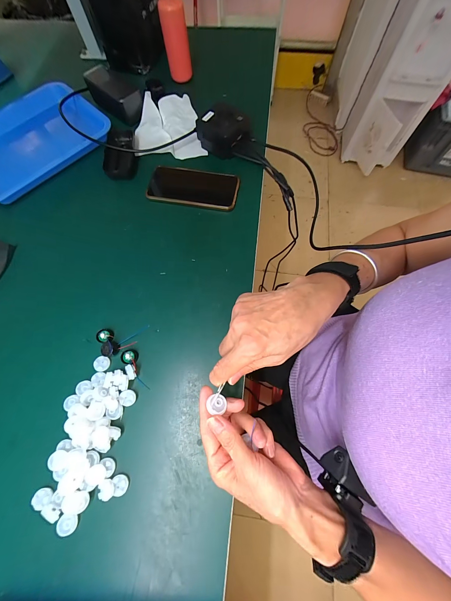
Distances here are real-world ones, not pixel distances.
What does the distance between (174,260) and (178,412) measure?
23.4 cm

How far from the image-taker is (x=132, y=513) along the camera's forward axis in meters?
0.283

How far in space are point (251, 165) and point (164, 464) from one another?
0.511m

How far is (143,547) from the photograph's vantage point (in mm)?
272

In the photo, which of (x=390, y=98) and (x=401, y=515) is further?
(x=390, y=98)

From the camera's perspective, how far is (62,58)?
0.629 m

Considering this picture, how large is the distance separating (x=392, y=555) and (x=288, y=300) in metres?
0.259

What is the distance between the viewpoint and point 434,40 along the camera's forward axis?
101.5 cm

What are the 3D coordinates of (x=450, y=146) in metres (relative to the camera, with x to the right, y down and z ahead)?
(1.332, -0.914, 1.390)

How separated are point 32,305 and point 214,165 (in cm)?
41.0

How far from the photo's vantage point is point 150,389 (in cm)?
32.6

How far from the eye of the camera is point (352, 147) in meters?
1.447

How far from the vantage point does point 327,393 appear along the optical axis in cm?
34.1

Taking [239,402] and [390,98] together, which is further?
[390,98]

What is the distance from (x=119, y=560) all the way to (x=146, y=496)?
2.56 inches

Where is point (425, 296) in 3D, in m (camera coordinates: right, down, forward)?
(0.176, -0.004, 0.206)

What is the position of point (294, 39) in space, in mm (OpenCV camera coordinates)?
(497, -1876, 1685)

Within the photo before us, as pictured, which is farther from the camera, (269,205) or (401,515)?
(269,205)

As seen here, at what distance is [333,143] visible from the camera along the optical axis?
169.0cm

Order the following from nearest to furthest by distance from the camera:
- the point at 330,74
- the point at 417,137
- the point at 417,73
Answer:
the point at 417,73 < the point at 417,137 < the point at 330,74

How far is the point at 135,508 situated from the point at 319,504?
0.215 meters

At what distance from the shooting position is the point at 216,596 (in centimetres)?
25.1

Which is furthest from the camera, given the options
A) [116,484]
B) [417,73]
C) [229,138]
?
[417,73]
